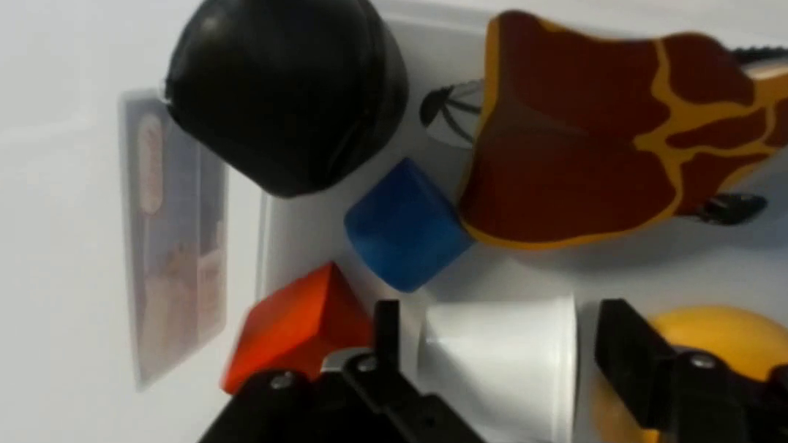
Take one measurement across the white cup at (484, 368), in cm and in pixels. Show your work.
Real size ≈ 4.6 cm
Opposite edges: (417, 368), (576, 370)
Apparent size = √((576 - 417)² + (370 - 368)²) = 159 px
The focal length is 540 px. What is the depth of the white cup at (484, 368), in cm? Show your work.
Distance from the camera = focal length × real size / apparent size = 540 × 4.6 / 159 = 15.6 cm
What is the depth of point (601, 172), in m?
0.142
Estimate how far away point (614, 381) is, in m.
0.152
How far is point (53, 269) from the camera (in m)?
0.219
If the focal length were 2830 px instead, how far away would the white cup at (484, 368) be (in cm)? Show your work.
Distance from the camera = focal length × real size / apparent size = 2830 × 4.6 / 159 = 81.9 cm
